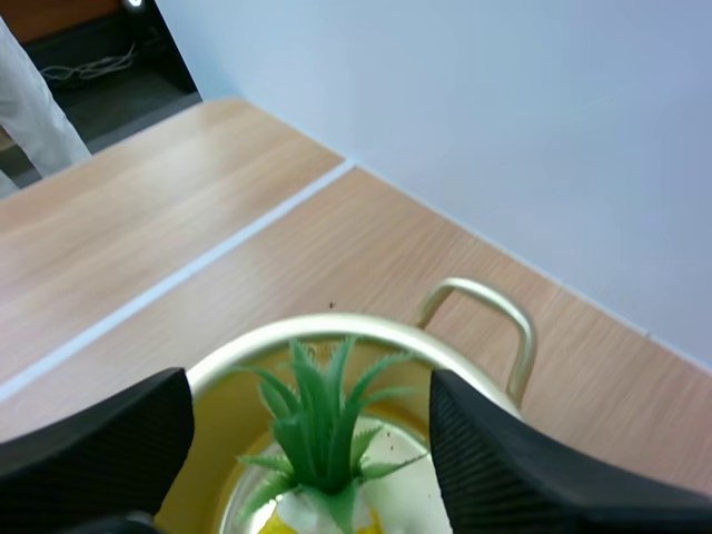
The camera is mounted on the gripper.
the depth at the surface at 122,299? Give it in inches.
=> 12.2 in
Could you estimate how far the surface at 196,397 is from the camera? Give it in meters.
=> 0.182 m
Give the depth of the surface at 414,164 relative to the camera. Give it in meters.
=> 0.328 m
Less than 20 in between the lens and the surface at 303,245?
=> Yes
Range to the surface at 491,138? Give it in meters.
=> 0.256 m
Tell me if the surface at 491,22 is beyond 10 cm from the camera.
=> Yes
